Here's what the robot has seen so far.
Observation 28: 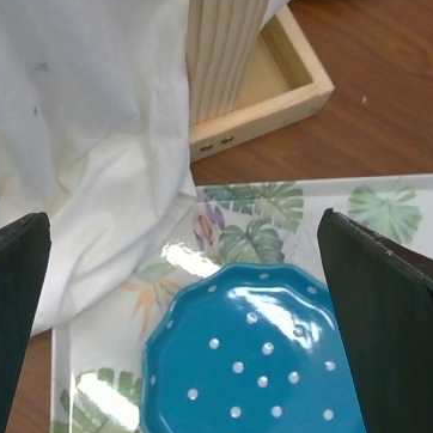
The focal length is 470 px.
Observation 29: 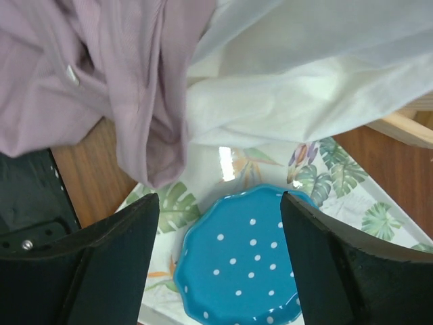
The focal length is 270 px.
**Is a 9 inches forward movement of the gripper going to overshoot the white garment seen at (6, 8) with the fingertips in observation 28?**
yep

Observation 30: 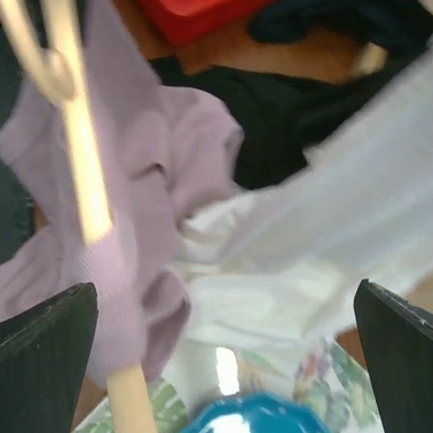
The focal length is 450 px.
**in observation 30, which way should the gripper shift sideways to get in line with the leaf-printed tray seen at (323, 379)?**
right

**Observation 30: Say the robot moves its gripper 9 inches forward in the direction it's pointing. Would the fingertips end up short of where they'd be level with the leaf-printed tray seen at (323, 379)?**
nope

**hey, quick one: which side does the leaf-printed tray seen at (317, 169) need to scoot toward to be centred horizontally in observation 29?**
left

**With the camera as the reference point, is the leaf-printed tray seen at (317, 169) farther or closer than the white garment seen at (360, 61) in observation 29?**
farther

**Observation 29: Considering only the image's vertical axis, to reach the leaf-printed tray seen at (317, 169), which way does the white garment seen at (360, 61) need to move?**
down

